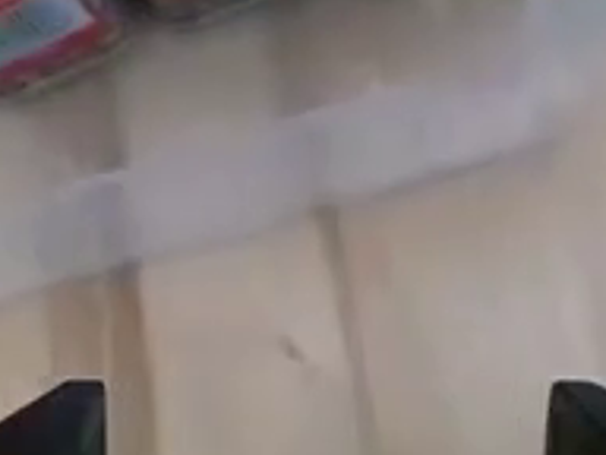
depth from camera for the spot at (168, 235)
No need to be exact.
approximately 9 inches
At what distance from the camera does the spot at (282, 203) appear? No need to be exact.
approximately 9 inches
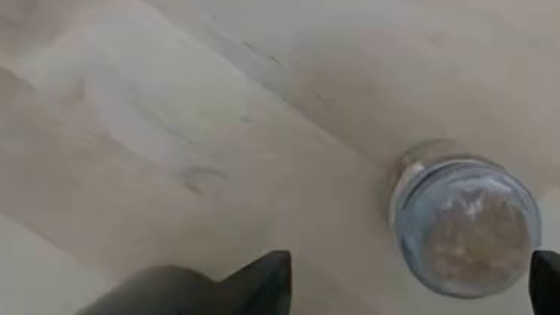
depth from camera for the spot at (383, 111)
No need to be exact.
approximately 7 inches
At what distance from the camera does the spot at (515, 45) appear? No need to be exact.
approximately 7 inches
